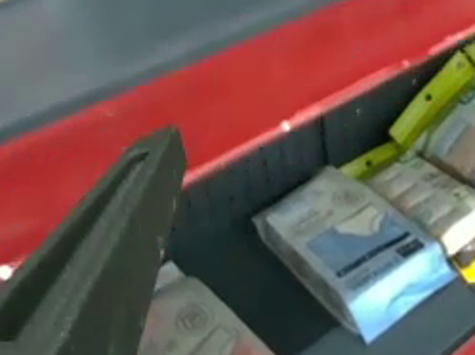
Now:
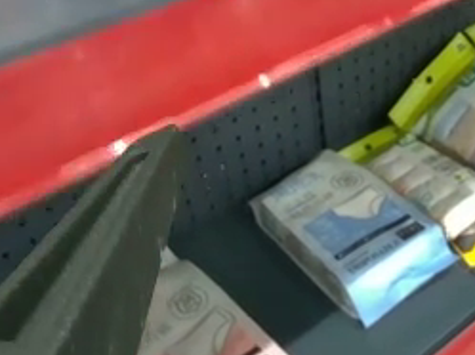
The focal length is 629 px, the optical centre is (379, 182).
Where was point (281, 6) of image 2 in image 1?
[290, 62]
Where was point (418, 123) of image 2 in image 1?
[418, 139]
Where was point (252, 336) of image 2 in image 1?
[257, 353]
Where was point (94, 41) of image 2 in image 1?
[119, 102]
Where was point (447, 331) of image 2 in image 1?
[445, 346]
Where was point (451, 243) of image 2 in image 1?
[450, 260]
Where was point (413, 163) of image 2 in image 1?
[412, 180]
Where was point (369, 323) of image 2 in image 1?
[370, 339]
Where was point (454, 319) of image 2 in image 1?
[453, 335]
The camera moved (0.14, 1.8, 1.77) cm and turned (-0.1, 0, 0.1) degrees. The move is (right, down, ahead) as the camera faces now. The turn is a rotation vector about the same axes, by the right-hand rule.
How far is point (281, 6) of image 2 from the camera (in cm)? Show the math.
In image 1: (290, 62)
Lens distortion: small
With the camera's turn undone = (290, 62) rotated by (0.1, 0, -0.1) degrees = (290, 61)
Parallax in y = 61 - 6 = 55 px
Pixels from centre = 61 - 182 = -121 px
Depth = (focal length × move down - pixels from centre × move ahead) / parallax = (629 × 1.8 - (-121) × 1.77) / 55 = (1132.2 - (-214.17)) / 55 = 1346.37 / 55 = 24.5 cm
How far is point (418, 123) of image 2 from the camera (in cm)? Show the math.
In image 1: (418, 139)
Lens distortion: small
With the camera's turn undone = (418, 139) rotated by (0.1, 0, -0.1) degrees = (418, 138)
Parallax in y = 138 - 123 = 15 px
Pixels from centre = 138 - 182 = -44 px
Depth = (focal length × move down - pixels from centre × move ahead) / parallax = (629 × 1.8 - (-44) × 1.77) / 15 = (1132.2 - (-77.88)) / 15 = 1210.08 / 15 = 80.7 cm
